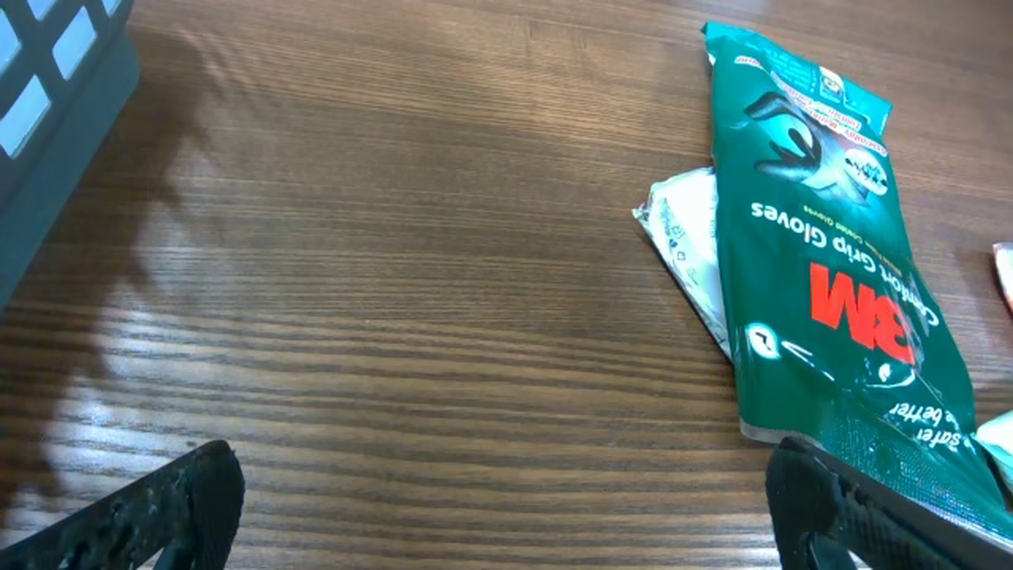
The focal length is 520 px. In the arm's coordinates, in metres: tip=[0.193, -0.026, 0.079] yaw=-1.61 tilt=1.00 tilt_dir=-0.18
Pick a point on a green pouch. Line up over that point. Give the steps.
Green pouch: pixel (852, 380)
Going straight down, the gripper lands at: (443, 520)
Offset right in the picture ≈ 0.155 m
Offset up in the picture ≈ 0.051 m
Picture right, in the arm's axes = (cos(yaw), sin(yaw)) = (cos(-1.61), sin(-1.61)) = (-0.039, -0.999)
Picture up, in the arm's axes = (-sin(yaw), cos(yaw)) = (0.999, -0.039)
Move = offset right * picture right + offset up * picture up = 0.155 * (-0.039, -0.999) + 0.051 * (0.999, -0.039) = (0.045, -0.157) m
Goal = tip + move = (0.193, -0.026) + (0.045, -0.157) = (0.238, -0.183) m
Distance to move = sqrt(0.045^2 + (-0.157)^2) = 0.163 m
Lined up already (within 0.02 m)? 0.163 >= 0.02, so no
